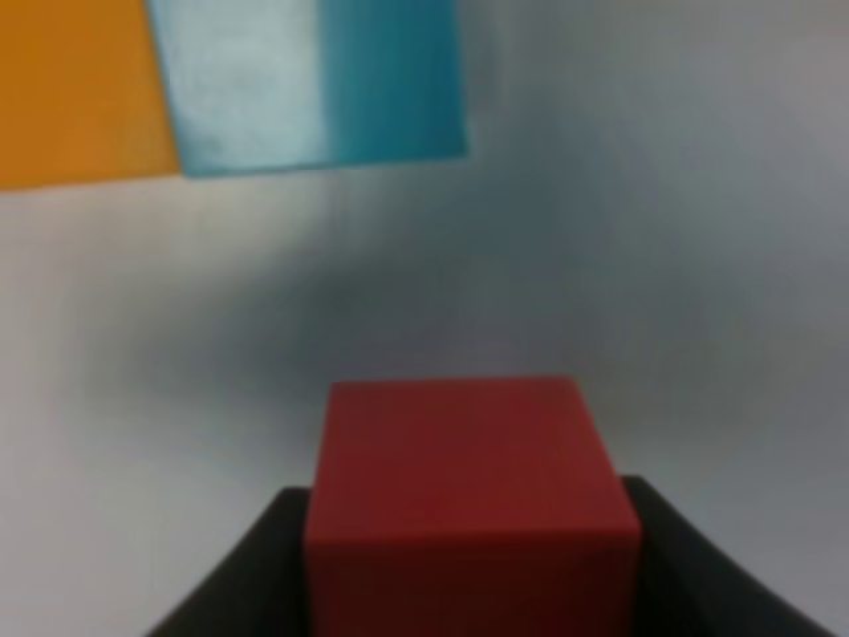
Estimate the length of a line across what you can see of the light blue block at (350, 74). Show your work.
True span ~ 4.2 cm
Opposite edges: (169, 89), (460, 66)
Apparent span = sqrt((460 - 169)**2 + (89 - 66)**2) = 292 px
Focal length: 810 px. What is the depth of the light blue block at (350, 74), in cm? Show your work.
Depth = focal length * true span / apparent span = 810 * 4.2 / 292 = 11.7 cm
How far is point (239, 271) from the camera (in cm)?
15.6
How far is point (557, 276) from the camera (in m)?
0.15
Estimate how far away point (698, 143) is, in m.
0.14
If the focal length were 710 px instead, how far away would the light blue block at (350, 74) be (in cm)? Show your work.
Depth = focal length * true span / apparent span = 710 * 4.2 / 292 = 10.2 cm
